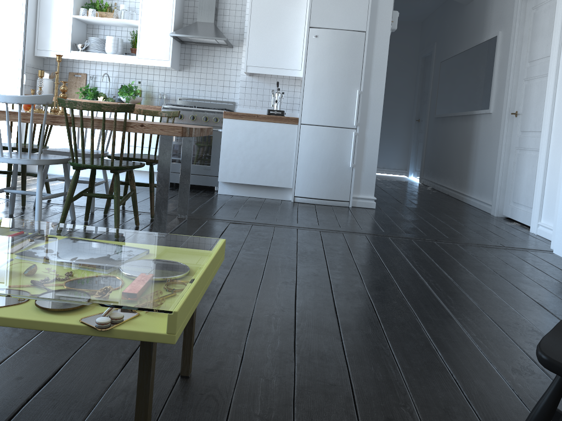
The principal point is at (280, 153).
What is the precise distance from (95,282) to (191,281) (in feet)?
5.01

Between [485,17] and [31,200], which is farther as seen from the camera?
[485,17]

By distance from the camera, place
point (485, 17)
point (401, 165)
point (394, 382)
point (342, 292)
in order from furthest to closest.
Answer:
1. point (401, 165)
2. point (485, 17)
3. point (342, 292)
4. point (394, 382)

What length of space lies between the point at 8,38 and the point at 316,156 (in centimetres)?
1227

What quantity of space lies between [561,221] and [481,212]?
98.3 inches

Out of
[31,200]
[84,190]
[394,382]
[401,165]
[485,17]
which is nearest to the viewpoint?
[394,382]

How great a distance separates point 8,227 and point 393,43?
7.46 meters

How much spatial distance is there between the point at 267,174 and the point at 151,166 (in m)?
1.64

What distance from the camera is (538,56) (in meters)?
4.80

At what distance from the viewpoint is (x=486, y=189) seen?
5.65 m

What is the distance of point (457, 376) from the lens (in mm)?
1586

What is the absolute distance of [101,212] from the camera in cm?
365

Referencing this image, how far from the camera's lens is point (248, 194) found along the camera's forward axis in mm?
5122

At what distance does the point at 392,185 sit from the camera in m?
7.65

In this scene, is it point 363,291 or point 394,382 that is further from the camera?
point 363,291

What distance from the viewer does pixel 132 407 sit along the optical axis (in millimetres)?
1262

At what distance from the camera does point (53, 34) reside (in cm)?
551

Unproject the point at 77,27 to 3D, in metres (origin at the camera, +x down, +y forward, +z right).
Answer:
(-1.46, 5.62, -2.37)

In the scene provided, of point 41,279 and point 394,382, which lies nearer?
point 394,382

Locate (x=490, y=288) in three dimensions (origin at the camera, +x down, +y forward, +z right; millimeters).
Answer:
(730, 2609, 1130)

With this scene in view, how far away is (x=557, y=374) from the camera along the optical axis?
0.87 metres

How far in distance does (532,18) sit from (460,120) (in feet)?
6.63

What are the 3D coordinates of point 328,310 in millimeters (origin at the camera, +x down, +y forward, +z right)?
(675, 2069, 203)
